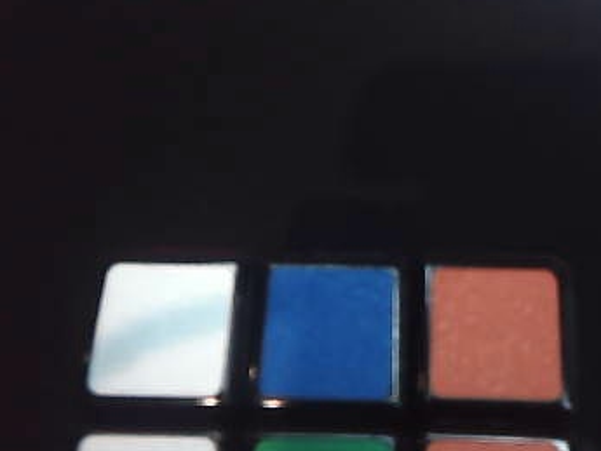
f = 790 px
[request] I'm wondering how far the point at (232, 359) is from the point at (100, 429). Report lengths in meters.
[reply] 0.016
[request] Find the distance between the point at (100, 429) and the camera. Report lengths in meters.
[reply] 0.093
[request] Is the point at (232, 359) or the point at (195, 232) the nearer one?
[reply] point at (232, 359)
